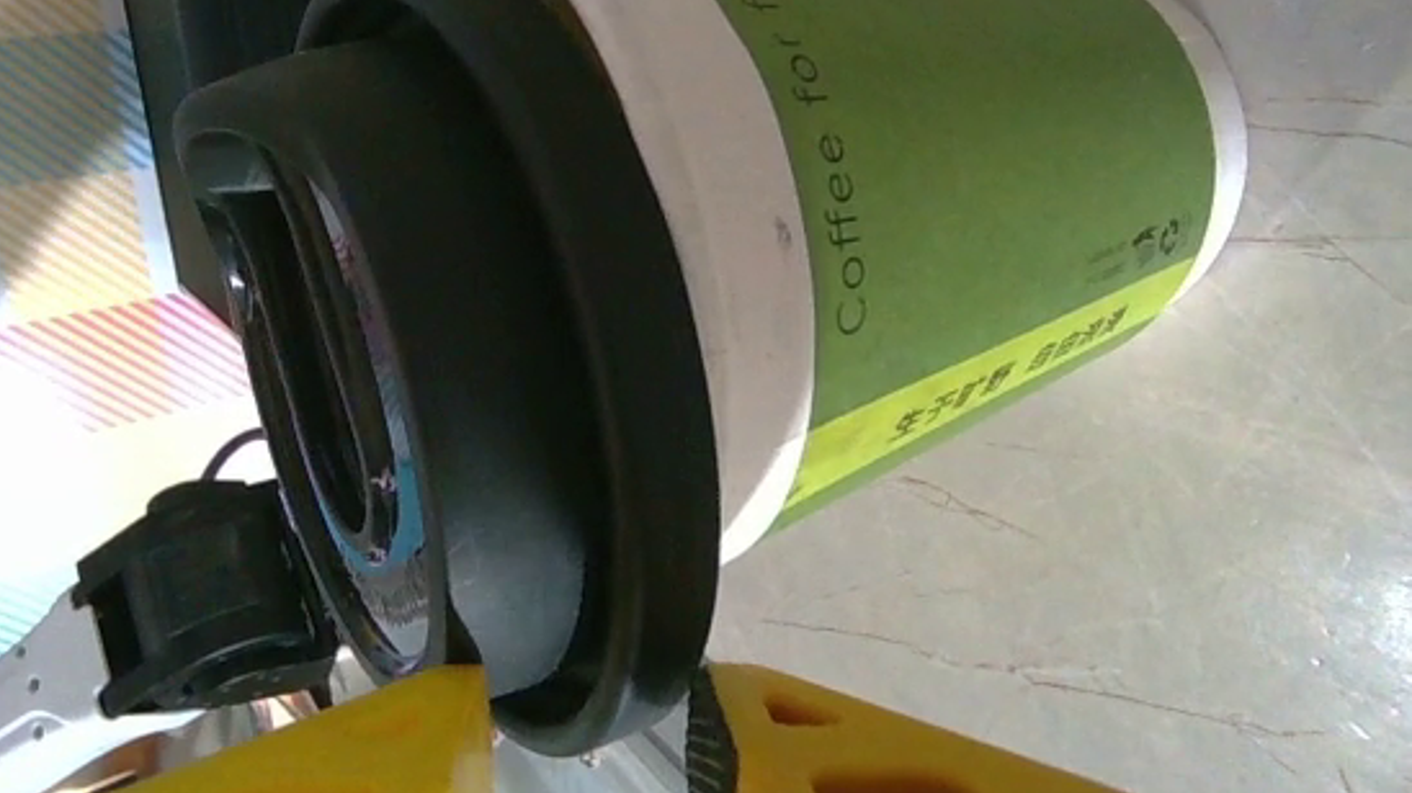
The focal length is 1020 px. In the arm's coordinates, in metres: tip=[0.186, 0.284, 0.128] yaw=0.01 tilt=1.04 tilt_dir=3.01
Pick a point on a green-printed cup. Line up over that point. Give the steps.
Green-printed cup: pixel (944, 166)
Going straight down, the gripper lands at: (615, 710)
Gap right in the picture ≈ -0.004 m
Gap up in the picture ≈ 0.046 m
Picture right, in the arm's axes = (cos(yaw), sin(yaw)) = (cos(0.01), sin(0.01)) = (1.000, 0.010)
Picture up, in the arm's axes = (-sin(yaw), cos(yaw)) = (-0.010, 1.000)
Move = gap right × picture right + gap up × picture up = -0.004 × (1.000, 0.010) + 0.046 × (-0.010, 1.000) = (-0.004, 0.046) m
New position = tip + move = (0.186, 0.284) + (-0.004, 0.046) = (0.182, 0.330) m
Distance to move = √((-0.004)² + 0.046²) = 0.046 m
Lined up before the move (within 0.02 m)? 0.046 ≥ 0.02, so no
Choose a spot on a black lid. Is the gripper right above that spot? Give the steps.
Black lid: pixel (465, 323)
Going straight down, the gripper lands at: (615, 710)
Gap right in the picture ≈ -0.007 m
Gap up in the picture ≈ 0.038 m
Picture right, in the arm's axes = (cos(yaw), sin(yaw)) = (cos(0.01), sin(0.01)) = (1.000, 0.010)
Picture up, in the arm's axes = (-sin(yaw), cos(yaw)) = (-0.010, 1.000)
Move = gap right × picture right + gap up × picture up = -0.007 × (1.000, 0.010) + 0.038 × (-0.010, 1.000) = (-0.007, 0.038) m
New position = tip + move = (0.186, 0.284) + (-0.007, 0.038) = (0.179, 0.322) m
Distance to move = √((-0.007)² + 0.038²) = 0.039 m
Lined up (within 0.02 m)? 0.039 ≥ 0.02, so no
